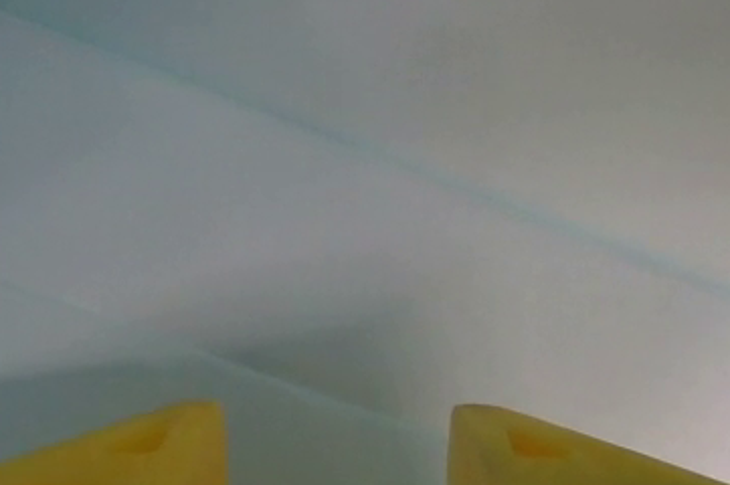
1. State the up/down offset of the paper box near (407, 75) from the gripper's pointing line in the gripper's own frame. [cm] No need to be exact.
Just 3 cm up.
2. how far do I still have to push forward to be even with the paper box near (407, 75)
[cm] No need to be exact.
That'd be 5 cm.
